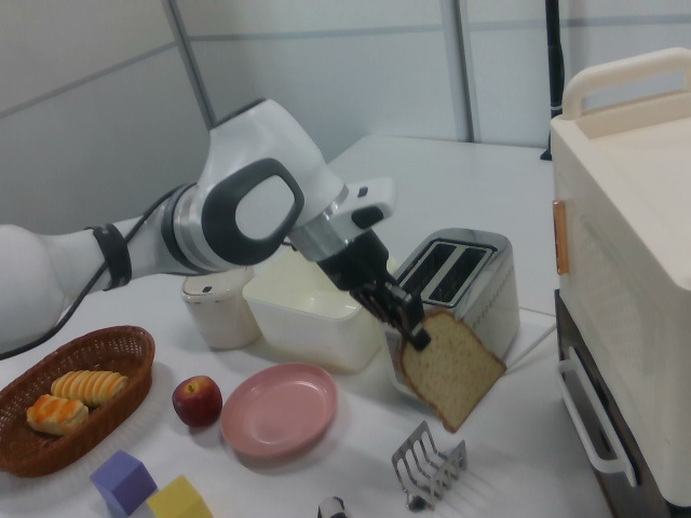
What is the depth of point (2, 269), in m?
0.483
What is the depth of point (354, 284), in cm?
73.1
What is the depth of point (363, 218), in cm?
68.8
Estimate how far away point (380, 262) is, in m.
0.732
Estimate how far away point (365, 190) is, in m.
0.705
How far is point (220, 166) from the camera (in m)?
0.631
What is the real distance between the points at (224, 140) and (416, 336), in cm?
32.7
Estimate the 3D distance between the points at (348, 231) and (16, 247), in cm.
32.0
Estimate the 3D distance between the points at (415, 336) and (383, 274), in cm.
10.1
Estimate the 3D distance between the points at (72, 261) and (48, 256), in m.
0.087
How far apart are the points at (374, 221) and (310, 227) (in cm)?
6.7
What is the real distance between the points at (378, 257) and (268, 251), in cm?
14.5
